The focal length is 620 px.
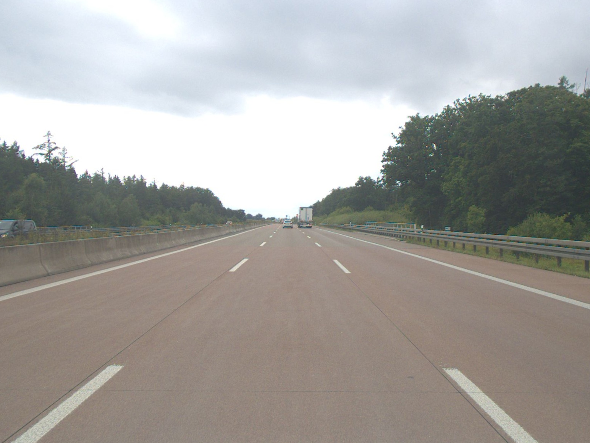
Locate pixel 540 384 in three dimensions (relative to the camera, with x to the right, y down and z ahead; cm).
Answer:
(233, 148, 584)

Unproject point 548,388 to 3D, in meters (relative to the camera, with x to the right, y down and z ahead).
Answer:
(2.36, 1.48, 5.70)

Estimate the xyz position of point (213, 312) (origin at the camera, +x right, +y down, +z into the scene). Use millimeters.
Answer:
(-1356, 1443, 10352)

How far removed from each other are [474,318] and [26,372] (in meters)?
6.64

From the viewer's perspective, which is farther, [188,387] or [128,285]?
[128,285]

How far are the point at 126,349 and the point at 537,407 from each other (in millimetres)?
4627

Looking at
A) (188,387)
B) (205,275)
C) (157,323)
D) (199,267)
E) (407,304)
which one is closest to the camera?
(188,387)

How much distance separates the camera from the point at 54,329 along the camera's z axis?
8.65 m

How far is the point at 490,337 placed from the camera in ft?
27.0

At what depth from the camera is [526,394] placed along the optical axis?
5.51 metres

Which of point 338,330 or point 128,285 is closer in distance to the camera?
point 338,330

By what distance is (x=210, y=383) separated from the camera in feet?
19.2

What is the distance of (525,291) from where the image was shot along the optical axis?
1377 cm

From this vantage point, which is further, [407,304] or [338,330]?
[407,304]

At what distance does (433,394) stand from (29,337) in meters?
5.30

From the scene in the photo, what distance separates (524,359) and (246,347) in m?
3.23

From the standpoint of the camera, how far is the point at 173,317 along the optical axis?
966 cm

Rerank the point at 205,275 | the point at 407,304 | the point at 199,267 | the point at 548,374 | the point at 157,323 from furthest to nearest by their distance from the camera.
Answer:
1. the point at 199,267
2. the point at 205,275
3. the point at 407,304
4. the point at 157,323
5. the point at 548,374

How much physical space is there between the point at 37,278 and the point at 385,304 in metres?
9.16

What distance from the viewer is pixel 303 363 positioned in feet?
21.7

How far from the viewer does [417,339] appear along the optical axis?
26.6 feet

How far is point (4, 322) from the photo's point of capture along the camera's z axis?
9194 mm

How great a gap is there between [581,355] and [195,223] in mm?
41627
